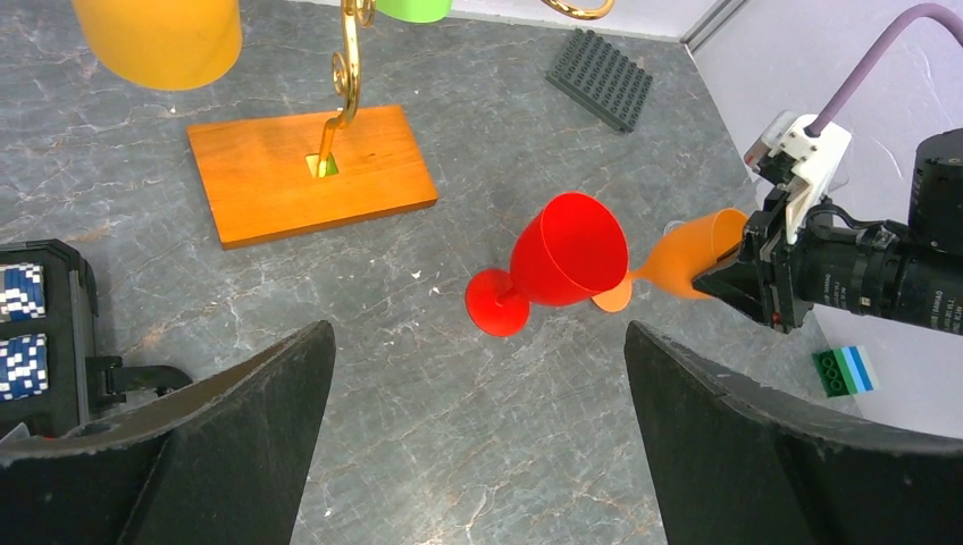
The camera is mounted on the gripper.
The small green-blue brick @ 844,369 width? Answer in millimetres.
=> About 70mm.
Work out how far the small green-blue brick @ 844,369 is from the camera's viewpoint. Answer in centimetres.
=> About 67.4cm.
